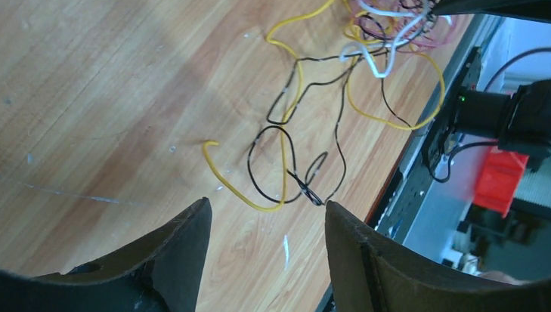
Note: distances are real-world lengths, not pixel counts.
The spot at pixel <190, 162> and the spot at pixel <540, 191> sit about 4.73 metres from each other.
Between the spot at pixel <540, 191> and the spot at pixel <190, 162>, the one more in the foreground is the spot at pixel <190, 162>.
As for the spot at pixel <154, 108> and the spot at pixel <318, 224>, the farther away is the spot at pixel <318, 224>.
